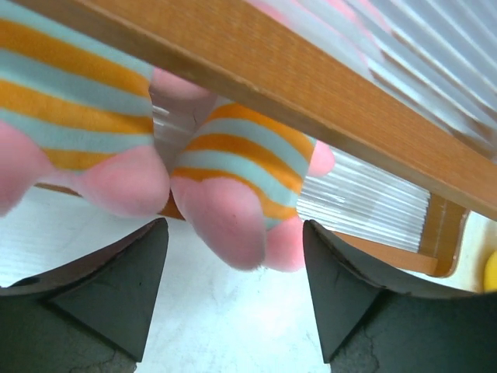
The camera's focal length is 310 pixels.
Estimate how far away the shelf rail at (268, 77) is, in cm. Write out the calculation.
Actual size: about 2.0 cm
Endpoints: (255, 108), (290, 31)
Apparent size = sqrt((290 - 255)^2 + (108 - 31)^2) = 85 px
Distance from the camera = focal length * actual size / apparent size = 310 * 2.0 / 85 = 7.3 cm
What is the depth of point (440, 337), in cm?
4.9
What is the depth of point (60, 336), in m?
0.065
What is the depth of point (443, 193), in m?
0.112
